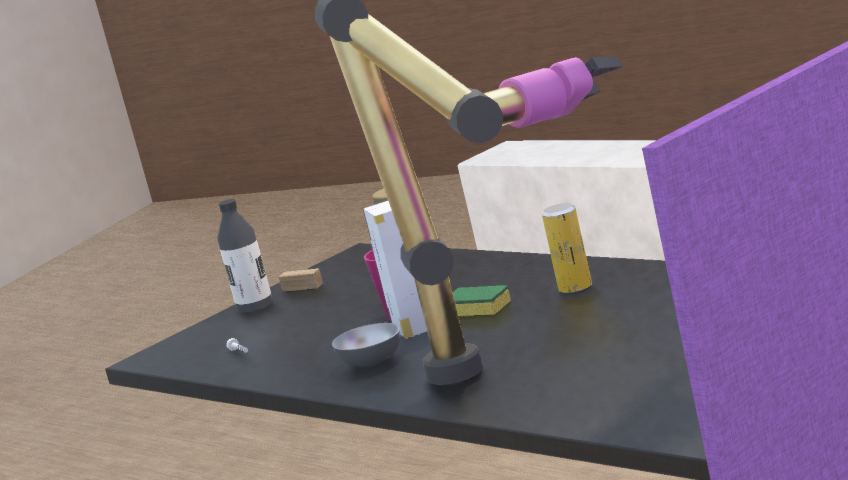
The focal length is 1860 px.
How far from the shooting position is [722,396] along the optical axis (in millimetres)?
2142

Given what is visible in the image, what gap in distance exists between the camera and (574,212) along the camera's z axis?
284.3 cm

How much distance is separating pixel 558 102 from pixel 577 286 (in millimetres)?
453

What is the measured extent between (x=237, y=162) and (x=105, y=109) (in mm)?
609

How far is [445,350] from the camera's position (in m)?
2.610

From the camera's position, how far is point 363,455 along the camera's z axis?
468.4 cm

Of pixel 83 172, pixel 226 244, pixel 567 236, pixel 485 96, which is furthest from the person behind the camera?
pixel 83 172

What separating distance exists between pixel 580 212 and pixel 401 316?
60.47 inches

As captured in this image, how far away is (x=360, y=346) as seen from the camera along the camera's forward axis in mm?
2820

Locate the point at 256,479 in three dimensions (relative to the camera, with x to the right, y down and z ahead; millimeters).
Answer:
(-423, 605, 4698)

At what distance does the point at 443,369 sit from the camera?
260.0 centimetres

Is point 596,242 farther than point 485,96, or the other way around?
point 596,242

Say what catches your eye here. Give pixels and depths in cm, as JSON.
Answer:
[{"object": "sponge", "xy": [481, 300], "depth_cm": 286.1}, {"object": "block", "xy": [300, 280], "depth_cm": 322.9}]

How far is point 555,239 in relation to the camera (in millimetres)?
2845

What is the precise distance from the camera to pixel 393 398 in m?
2.614

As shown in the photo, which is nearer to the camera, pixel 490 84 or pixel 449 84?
pixel 449 84

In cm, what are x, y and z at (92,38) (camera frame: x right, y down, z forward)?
(-138.6, -84.2, 777.3)

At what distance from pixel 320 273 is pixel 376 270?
13.23 inches
